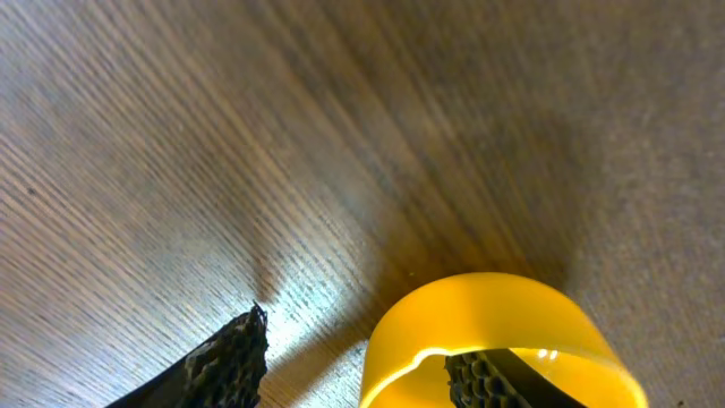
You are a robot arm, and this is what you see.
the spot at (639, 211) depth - 10 centimetres
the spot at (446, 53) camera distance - 8 centimetres
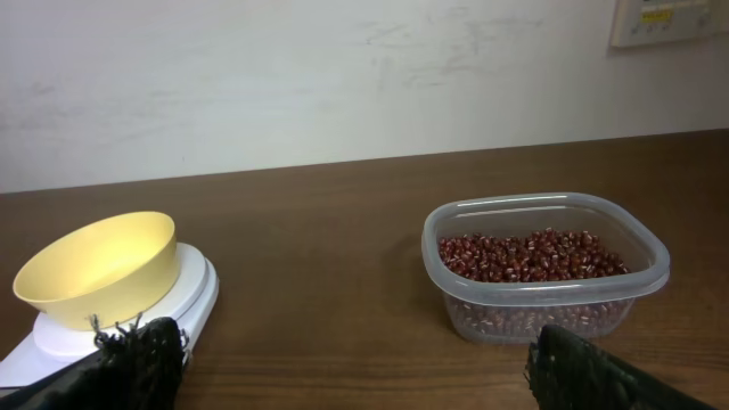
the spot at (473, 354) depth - 28 centimetres
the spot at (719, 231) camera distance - 37 centimetres
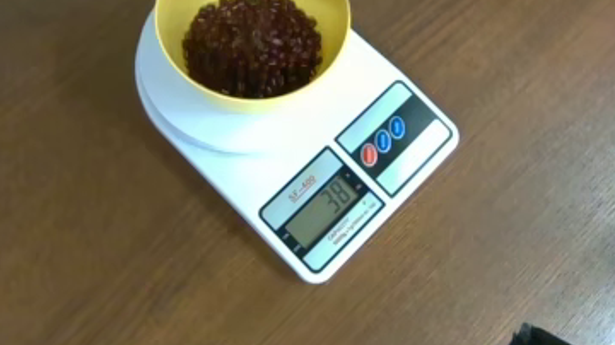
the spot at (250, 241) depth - 38 centimetres
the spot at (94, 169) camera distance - 38 centimetres
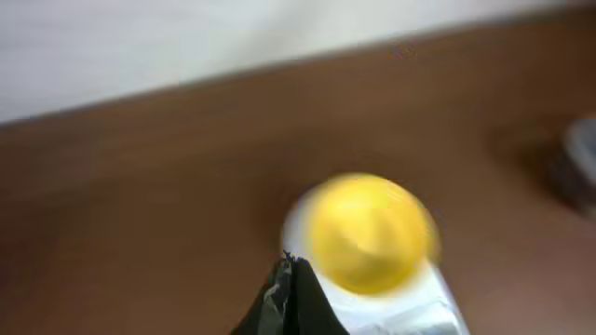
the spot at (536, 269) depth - 35 centimetres
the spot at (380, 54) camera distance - 53 centimetres
